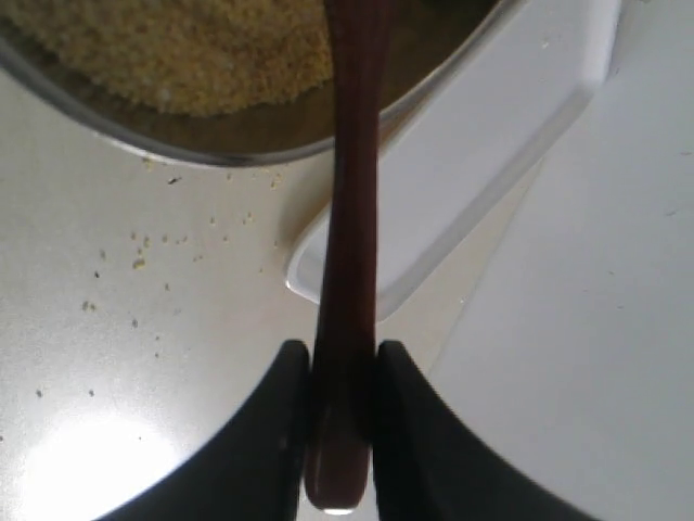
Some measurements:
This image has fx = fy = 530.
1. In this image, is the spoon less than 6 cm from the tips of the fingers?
no
